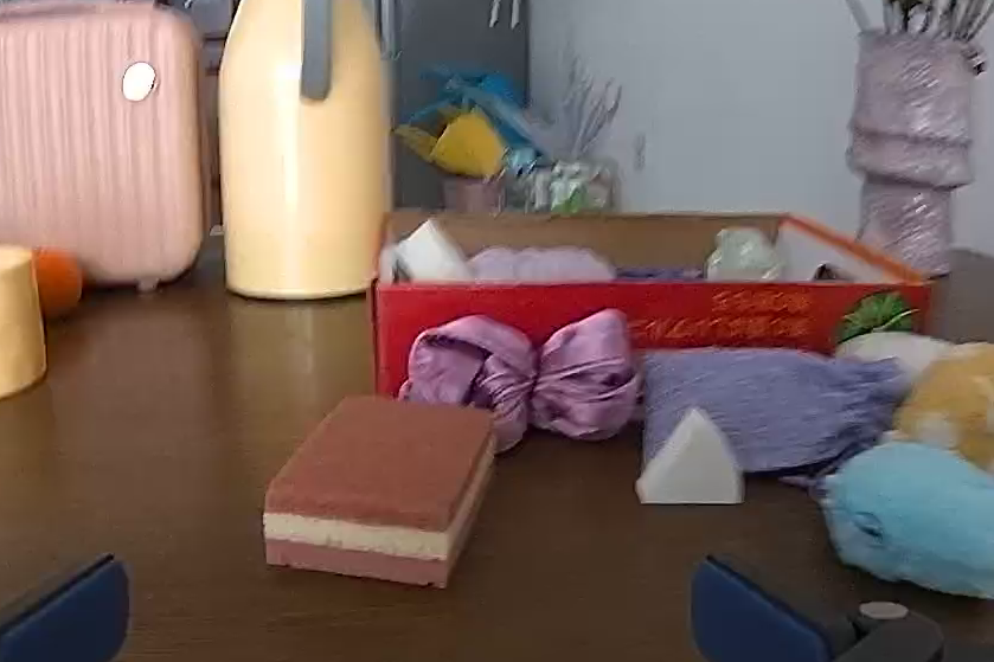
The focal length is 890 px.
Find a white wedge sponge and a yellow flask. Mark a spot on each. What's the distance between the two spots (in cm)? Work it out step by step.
White wedge sponge: pixel (692, 458), depth ≈ 35.4 cm
Yellow flask: pixel (306, 117), depth ≈ 63.5 cm
Difference in the image plane ≈ 28.9 cm
Depth difference = 63.5 − 35.4 = 28.1 cm
Total distance = √(difference in the image plane² + depth difference²) = √(28.9² + 28.1²) = 40.3 cm
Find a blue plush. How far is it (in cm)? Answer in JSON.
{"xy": [927, 514], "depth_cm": 27.4}
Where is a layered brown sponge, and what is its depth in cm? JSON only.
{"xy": [378, 492], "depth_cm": 31.3}
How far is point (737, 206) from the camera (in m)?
1.594
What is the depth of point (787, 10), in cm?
132.9
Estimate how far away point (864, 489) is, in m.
0.295
